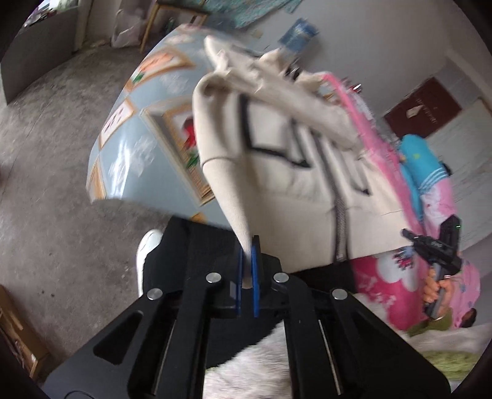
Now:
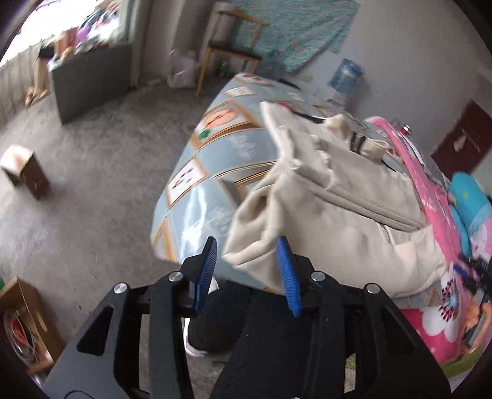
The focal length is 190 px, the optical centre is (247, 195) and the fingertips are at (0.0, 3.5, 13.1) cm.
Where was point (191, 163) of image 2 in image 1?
[122, 104]
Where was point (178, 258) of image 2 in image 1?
[105, 194]
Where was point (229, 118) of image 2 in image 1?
[164, 61]
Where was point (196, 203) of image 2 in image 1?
[124, 137]
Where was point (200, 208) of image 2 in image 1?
[127, 141]
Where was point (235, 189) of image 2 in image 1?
[162, 120]
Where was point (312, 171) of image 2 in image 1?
[242, 76]
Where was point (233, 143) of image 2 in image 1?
[165, 82]
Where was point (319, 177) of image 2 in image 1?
[247, 82]
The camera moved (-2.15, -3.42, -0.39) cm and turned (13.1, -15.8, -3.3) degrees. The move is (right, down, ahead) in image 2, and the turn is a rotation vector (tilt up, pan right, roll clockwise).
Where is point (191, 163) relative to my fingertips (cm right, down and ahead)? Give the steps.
In image 1: (122, 104)
Lens distortion: too large to triangulate
Estimated depth: about 26.7 cm
Right of the camera: about -8.2 cm
Down from the camera: about -4.7 cm
Offset = (right, down, depth) - fingertips = (-8.2, -4.7, 26.7) - (0.0, 3.5, 13.1) = (-8.2, -8.2, 13.6) cm
Between the fingers? no
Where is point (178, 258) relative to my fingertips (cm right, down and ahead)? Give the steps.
In image 1: (105, 194)
Lens distortion: too large to triangulate
Estimated depth: about 18.7 cm
Right of the camera: about -7.4 cm
Down from the camera: about 6.8 cm
Offset = (right, down, depth) - fingertips = (-7.4, 6.8, 18.7) - (0.0, 3.5, 13.1) = (-7.4, 3.3, 5.6) cm
Between the fingers? no
